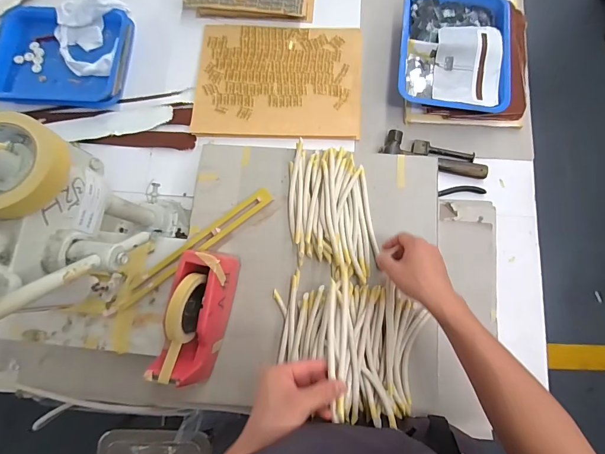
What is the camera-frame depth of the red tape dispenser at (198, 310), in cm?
53.9
